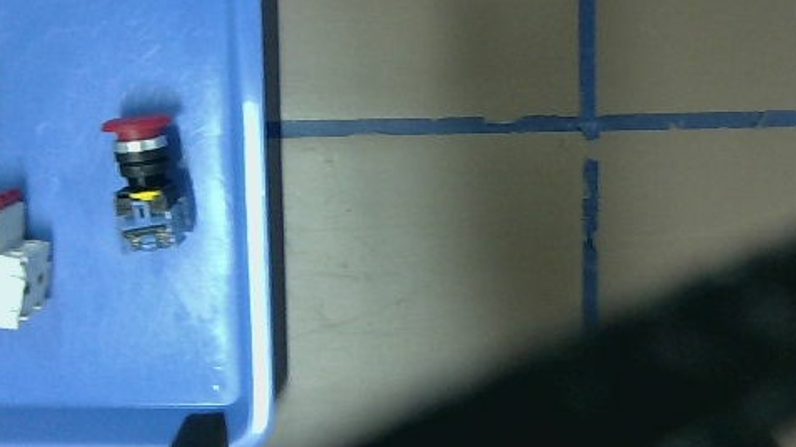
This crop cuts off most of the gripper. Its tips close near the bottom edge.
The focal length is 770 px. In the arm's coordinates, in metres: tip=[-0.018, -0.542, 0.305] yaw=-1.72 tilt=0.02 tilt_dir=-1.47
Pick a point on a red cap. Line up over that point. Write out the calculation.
Red cap: pixel (144, 127)
Where the gripper would land: (414, 187)
Offset right in the picture ≈ -0.153 m
Offset up in the picture ≈ 0.042 m
Picture right, in the arm's axes = (cos(yaw), sin(yaw)) = (cos(-1.72), sin(-1.72)) = (-0.149, -0.989)
Picture up, in the arm's axes = (-sin(yaw), cos(yaw)) = (0.989, -0.149)
Move = offset right * picture right + offset up * picture up = -0.153 * (-0.149, -0.989) + 0.042 * (0.989, -0.149) = (0.064, 0.145) m
Goal = tip + move = (-0.018, -0.542) + (0.064, 0.145) = (0.046, -0.397) m
Length of the move = sqrt(0.064^2 + 0.145^2) = 0.158 m
Lined up before moving (within 0.02 m)? 0.158 >= 0.02, so no
